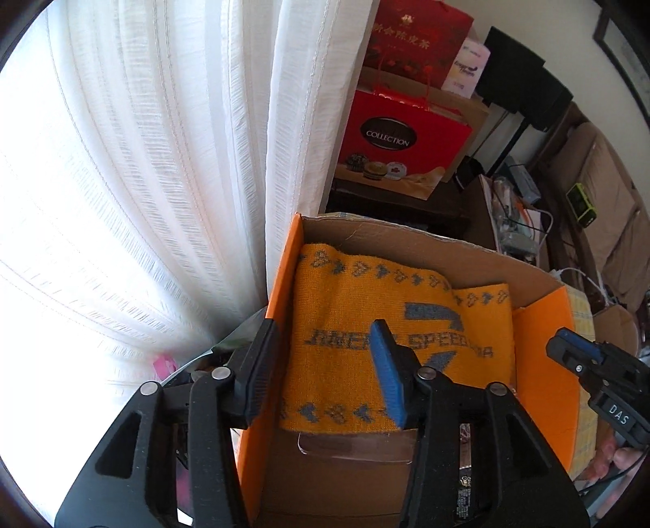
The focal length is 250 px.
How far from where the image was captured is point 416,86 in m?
0.406

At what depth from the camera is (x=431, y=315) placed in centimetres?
16.6

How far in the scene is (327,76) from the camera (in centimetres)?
11.3

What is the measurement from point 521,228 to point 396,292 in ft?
2.204

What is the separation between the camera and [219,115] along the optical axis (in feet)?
0.409

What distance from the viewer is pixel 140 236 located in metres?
0.184

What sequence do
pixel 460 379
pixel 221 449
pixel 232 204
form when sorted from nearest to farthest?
pixel 221 449
pixel 460 379
pixel 232 204

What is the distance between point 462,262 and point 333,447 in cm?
17.5

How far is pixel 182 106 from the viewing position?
0.338 ft

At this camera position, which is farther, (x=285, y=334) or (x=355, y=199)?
(x=355, y=199)

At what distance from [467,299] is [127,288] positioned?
311 mm

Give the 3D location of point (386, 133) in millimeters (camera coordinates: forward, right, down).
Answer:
(441, 127, -254)

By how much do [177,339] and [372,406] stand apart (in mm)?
293

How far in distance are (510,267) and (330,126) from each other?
7.78 inches

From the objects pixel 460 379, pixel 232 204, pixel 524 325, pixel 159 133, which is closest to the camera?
pixel 159 133

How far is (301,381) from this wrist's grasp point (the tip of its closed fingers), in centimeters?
3.6

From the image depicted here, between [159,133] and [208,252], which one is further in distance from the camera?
[208,252]

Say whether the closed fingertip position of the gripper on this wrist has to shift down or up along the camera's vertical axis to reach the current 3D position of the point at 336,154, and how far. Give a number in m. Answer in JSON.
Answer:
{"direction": "up", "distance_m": 0.117}

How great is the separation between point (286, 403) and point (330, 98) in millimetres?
181

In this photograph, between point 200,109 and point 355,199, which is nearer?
point 200,109

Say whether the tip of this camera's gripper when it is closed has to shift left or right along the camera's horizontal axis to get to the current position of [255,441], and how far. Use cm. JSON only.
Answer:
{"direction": "left", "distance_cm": 3.8}

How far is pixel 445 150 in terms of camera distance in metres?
0.452

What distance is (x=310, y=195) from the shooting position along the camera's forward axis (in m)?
0.202

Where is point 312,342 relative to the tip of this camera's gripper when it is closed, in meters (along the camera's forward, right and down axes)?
(0.012, -0.006, 0.013)

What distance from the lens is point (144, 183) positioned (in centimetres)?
13.6

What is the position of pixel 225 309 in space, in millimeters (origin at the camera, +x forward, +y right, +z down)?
(399, -167, 83)

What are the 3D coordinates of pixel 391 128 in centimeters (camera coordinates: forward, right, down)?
(42.9, 13.4, -26.0)
